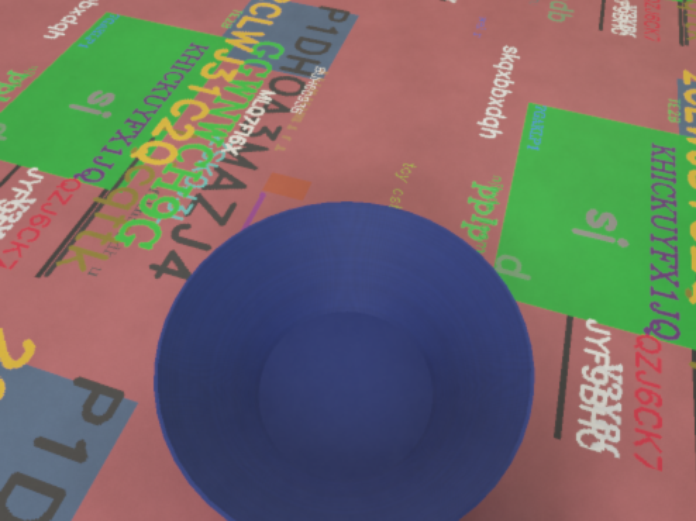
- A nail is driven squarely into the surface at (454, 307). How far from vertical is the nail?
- Around 55°.
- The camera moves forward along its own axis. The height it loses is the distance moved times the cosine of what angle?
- Around 34°.
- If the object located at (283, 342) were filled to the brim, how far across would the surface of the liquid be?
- Around 157 millimeters.
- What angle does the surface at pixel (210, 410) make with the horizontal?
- Around 55°.
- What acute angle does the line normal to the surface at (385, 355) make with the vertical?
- Around 0°.
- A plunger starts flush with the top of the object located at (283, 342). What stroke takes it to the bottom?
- Around 50 millimeters.
